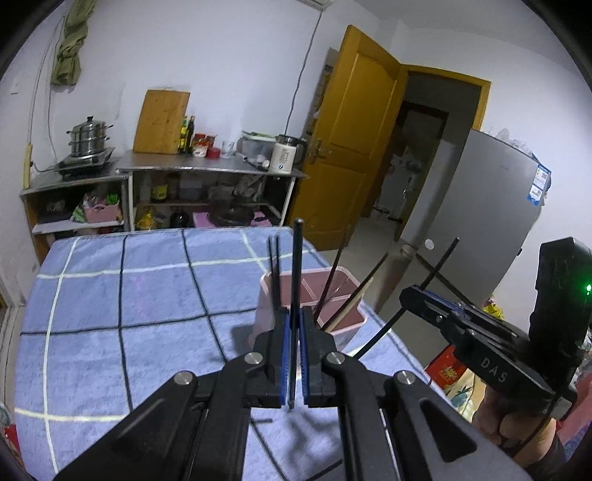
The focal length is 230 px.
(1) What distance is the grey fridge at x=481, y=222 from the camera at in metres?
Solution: 0.794
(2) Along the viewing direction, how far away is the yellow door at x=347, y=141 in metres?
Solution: 1.544
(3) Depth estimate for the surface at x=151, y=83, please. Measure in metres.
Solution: 0.928
